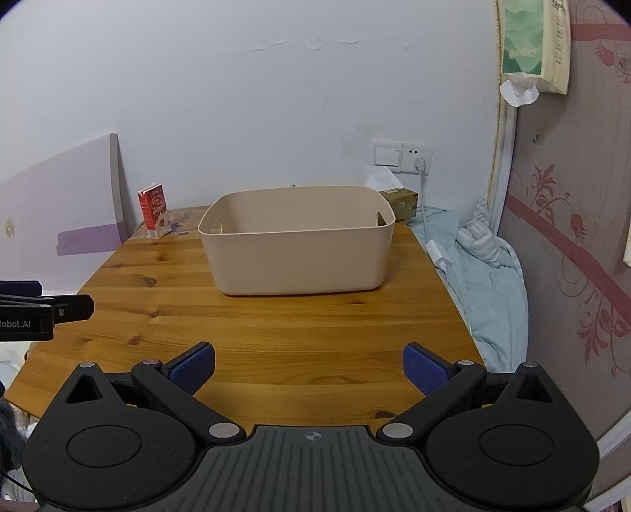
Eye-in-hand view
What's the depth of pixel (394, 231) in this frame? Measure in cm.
Pixel (394, 231) sits about 65.0 cm away.
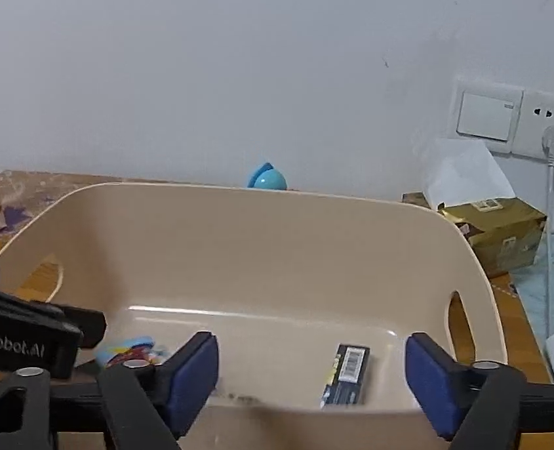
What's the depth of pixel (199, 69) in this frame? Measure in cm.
Pixel (199, 69) sits about 61.0 cm away.
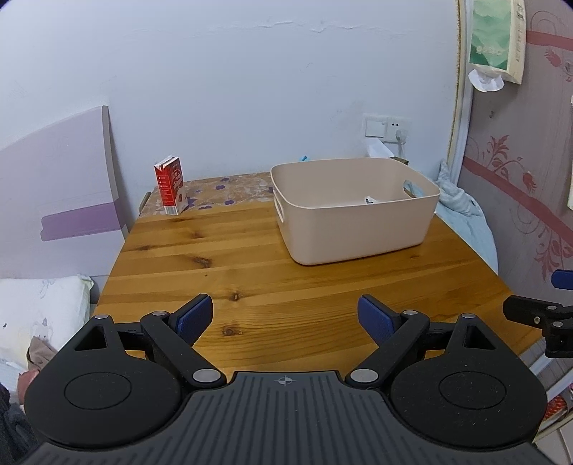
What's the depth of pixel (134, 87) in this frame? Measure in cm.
Pixel (134, 87) sits about 59.5 cm away.
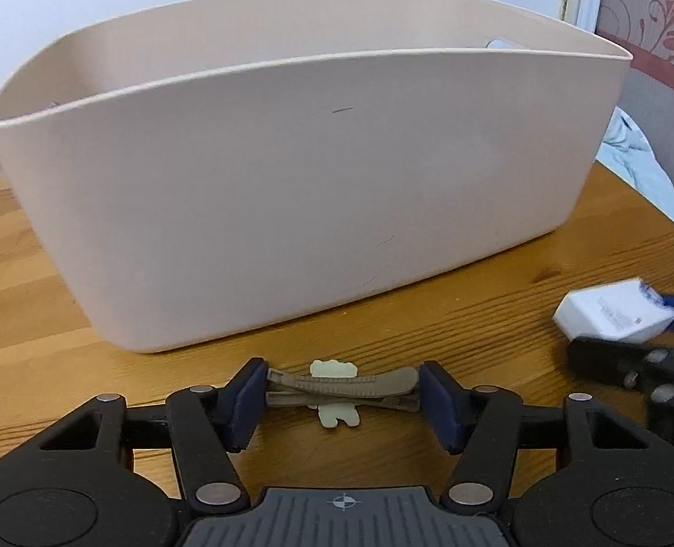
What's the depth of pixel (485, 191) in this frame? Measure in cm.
Pixel (485, 191) sits about 16.9 cm away.
